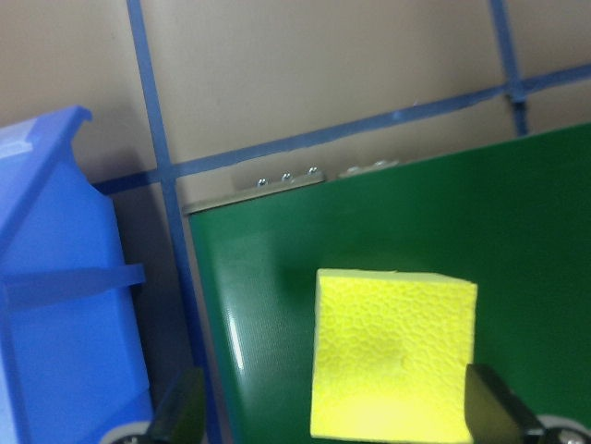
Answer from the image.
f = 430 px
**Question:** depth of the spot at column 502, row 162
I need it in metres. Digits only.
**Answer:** 0.223

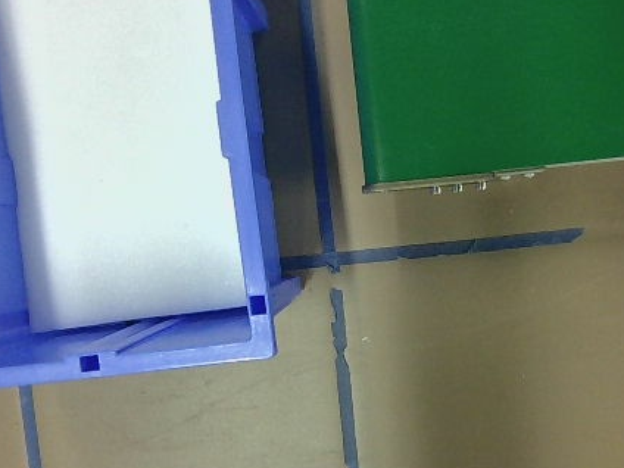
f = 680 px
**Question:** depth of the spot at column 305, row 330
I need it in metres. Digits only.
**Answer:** 0.513

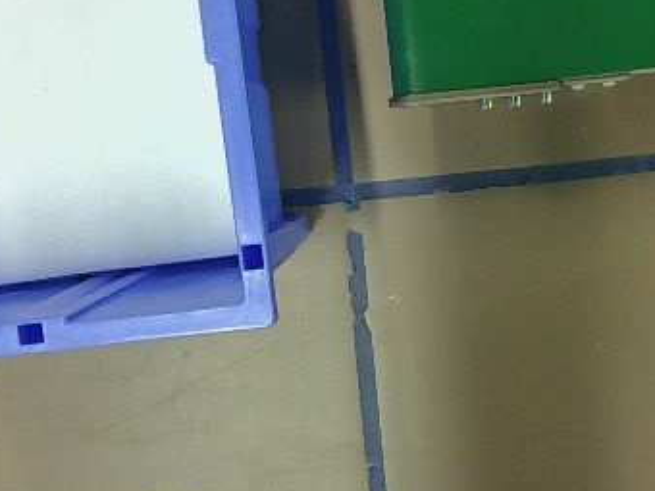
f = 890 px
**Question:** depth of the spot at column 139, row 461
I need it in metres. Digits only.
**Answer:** 0.540

